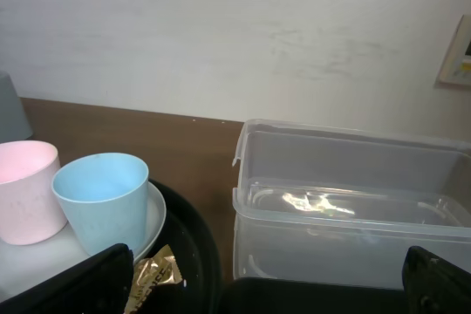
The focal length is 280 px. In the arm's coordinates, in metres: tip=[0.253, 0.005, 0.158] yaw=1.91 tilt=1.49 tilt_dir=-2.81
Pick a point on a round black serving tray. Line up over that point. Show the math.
Round black serving tray: pixel (190, 296)
Going straight down, the gripper lands: below the image
Gap right in the image ≈ -0.053 m
Gap up in the image ≈ 0.095 m
Image right, in the arm's axes = (cos(yaw), sin(yaw)) = (cos(1.91), sin(1.91)) = (-0.333, 0.943)
Image up, in the arm's axes = (-sin(yaw), cos(yaw)) = (-0.943, -0.333)
Move = gap right × image right + gap up × image up = -0.053 × (-0.333, 0.943) + 0.095 × (-0.943, -0.333) = (-0.072, -0.082) m
New position = tip + move = (0.253, 0.005) + (-0.072, -0.082) = (0.181, -0.077) m
Length of the move = √((-0.072)² + (-0.082)²) = 0.109 m
Lined up before moving (within 0.02 m)? 0.109 ≥ 0.02, so no
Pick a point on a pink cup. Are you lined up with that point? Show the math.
Pink cup: pixel (27, 217)
Going straight down, the gripper lands: below the image
Gap right in the image ≈ -0.208 m
Gap up in the image ≈ 0.128 m
Image right, in the arm's axes = (cos(yaw), sin(yaw)) = (cos(1.91), sin(1.91)) = (-0.333, 0.943)
Image up, in the arm's axes = (-sin(yaw), cos(yaw)) = (-0.943, -0.333)
Move = gap right × image right + gap up × image up = -0.208 × (-0.333, 0.943) + 0.128 × (-0.943, -0.333) = (-0.051, -0.239) m
New position = tip + move = (0.253, 0.005) + (-0.051, -0.239) = (0.202, -0.234) m
Length of the move = √((-0.051)² + (-0.239)²) = 0.244 m
Lined up (within 0.02 m)? 0.244 ≥ 0.02, so no
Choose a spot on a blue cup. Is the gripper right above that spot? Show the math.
Blue cup: pixel (100, 183)
Going straight down, the gripper lands: below the image
Gap right in the image ≈ -0.160 m
Gap up in the image ≈ 0.169 m
Image right, in the arm's axes = (cos(yaw), sin(yaw)) = (cos(1.91), sin(1.91)) = (-0.333, 0.943)
Image up, in the arm's axes = (-sin(yaw), cos(yaw)) = (-0.943, -0.333)
Move = gap right × image right + gap up × image up = -0.160 × (-0.333, 0.943) + 0.169 × (-0.943, -0.333) = (-0.106, -0.207) m
New position = tip + move = (0.253, 0.005) + (-0.106, -0.207) = (0.147, -0.202) m
Length of the move = √((-0.106)² + (-0.207)²) = 0.233 m
Lined up (within 0.02 m)? 0.233 ≥ 0.02, so no
